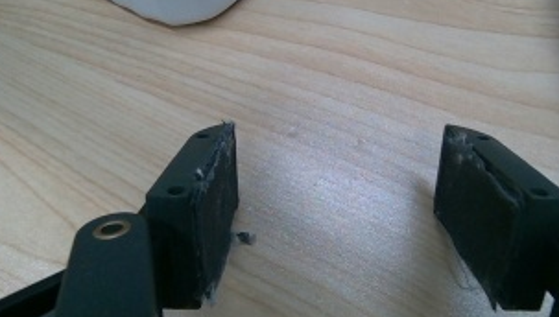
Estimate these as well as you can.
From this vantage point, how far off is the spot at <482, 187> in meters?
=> 0.073 m.
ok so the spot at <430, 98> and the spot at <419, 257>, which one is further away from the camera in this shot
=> The spot at <430, 98>.
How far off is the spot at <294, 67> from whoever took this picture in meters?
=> 0.130 m.
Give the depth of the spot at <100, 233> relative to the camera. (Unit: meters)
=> 0.065 m.
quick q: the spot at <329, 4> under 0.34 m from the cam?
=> Yes.
